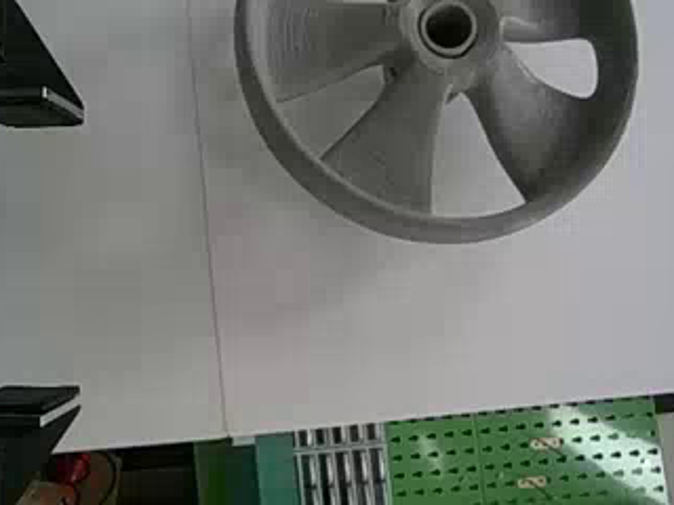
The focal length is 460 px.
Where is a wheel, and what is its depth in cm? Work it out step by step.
Location: (308, 41)
Opposite edges: (255, 122), (626, 122)
Size in pixels = 626 − 255 = 371 px
Real size ≈ 26.1 cm
Depth = focal length × real size ÷ size in pixels = 460 × 26.1 ÷ 371 = 32.4 cm
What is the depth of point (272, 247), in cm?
41.3
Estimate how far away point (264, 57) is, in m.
0.310
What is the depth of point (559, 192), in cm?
30.8
